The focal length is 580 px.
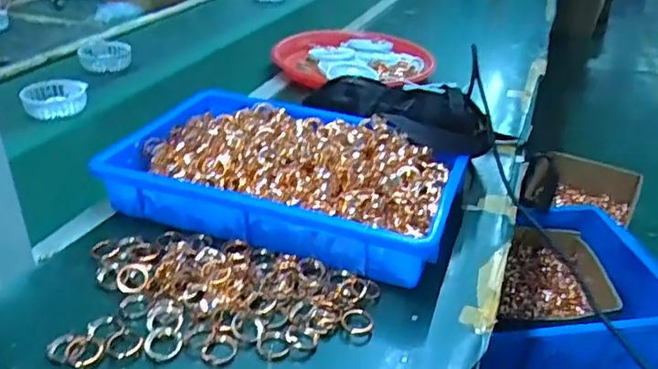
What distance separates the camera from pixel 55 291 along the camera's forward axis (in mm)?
521

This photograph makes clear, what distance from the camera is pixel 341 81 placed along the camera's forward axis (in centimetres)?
79.9

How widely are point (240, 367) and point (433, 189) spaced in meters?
0.286

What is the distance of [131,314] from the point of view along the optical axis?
0.494 metres

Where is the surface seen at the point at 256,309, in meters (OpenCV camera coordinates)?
(-0.063, 0.108, 0.507)

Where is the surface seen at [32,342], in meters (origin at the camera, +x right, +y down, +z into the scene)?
(-0.237, 0.126, 0.467)

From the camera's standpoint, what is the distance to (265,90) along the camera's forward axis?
3.208ft

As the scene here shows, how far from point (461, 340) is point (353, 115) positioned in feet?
1.037

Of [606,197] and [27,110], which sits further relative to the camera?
[606,197]

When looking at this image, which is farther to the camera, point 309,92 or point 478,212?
point 309,92

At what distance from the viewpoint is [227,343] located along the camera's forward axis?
1.544ft

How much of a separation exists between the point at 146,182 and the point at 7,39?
27.79 inches

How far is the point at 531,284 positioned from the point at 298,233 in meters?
0.957

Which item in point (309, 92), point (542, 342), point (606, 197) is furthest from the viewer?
point (606, 197)

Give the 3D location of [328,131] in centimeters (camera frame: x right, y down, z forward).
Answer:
(-0.1, -6.3, 68.4)

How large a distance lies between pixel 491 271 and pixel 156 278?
318 mm

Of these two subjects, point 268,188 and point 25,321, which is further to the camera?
point 268,188

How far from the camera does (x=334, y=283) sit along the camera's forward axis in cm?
53.5

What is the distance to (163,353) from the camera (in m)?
0.464

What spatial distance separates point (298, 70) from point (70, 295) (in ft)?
1.761

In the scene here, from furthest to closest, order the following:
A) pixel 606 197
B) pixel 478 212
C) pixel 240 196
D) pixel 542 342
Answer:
pixel 606 197
pixel 542 342
pixel 478 212
pixel 240 196

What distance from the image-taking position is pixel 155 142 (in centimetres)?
64.3

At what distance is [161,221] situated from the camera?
1.970 feet
